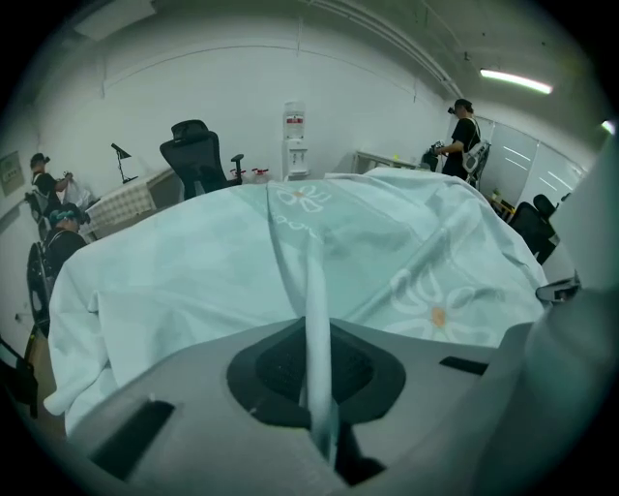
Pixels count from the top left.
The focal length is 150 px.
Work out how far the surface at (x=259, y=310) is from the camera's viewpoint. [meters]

0.114

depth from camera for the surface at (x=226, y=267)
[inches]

5.1

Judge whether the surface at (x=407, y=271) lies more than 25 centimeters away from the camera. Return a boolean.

False

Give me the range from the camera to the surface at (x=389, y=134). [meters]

2.106

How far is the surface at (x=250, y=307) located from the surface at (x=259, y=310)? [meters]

0.009

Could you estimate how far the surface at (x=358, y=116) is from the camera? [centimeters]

176.3

